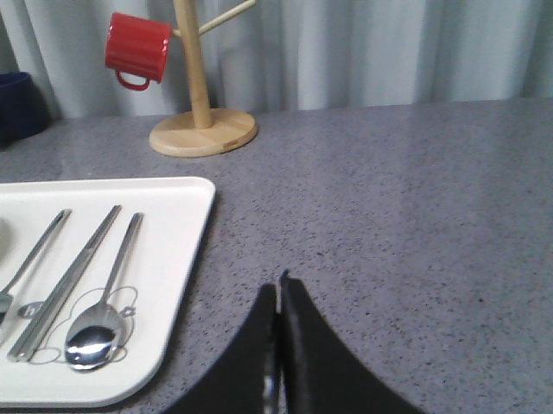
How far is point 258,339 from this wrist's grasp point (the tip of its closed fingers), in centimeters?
3.4

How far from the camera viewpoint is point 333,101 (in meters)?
0.660

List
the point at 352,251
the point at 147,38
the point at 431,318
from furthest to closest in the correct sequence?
the point at 147,38 > the point at 352,251 > the point at 431,318

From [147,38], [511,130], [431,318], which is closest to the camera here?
[431,318]

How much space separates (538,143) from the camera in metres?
0.513

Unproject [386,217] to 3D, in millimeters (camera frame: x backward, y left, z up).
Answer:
(-402, -106, -20)

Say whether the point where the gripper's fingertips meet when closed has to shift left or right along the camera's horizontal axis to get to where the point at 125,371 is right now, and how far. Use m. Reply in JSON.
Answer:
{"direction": "left", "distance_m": 0.098}

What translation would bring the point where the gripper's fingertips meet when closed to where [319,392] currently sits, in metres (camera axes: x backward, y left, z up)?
(0.051, -0.004, 0.002)

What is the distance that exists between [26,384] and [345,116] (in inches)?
19.78

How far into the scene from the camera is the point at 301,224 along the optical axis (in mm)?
402

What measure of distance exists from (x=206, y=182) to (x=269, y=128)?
0.187 meters

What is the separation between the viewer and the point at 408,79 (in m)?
0.635

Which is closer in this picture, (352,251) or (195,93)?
(352,251)

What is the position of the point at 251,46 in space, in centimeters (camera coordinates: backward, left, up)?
(-62.3, 3.2, 22.0)

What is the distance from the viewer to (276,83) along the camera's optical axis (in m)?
0.658

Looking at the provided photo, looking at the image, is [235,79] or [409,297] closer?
[409,297]

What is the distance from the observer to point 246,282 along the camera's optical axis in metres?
0.340

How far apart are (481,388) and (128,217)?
1.099ft

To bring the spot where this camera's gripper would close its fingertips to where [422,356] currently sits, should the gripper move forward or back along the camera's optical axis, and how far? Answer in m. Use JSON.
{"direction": "forward", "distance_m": 0.155}

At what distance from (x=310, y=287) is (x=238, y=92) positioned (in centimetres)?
41.3

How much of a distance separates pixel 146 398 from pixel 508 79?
2.068ft

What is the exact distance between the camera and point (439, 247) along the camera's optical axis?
1.183 ft

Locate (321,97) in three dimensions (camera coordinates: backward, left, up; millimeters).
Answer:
(-652, -73, 152)

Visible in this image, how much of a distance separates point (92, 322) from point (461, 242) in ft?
0.975

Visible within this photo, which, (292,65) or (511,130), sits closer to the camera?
(511,130)

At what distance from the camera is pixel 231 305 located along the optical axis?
0.319 metres

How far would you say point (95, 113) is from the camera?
0.704 meters
